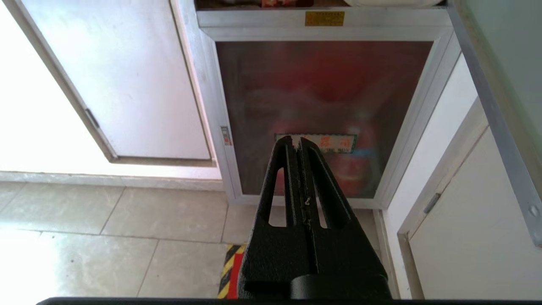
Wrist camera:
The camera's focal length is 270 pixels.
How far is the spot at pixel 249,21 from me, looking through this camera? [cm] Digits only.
68.1
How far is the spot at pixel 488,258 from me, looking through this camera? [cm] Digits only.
62.1
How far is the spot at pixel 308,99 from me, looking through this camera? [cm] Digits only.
83.7
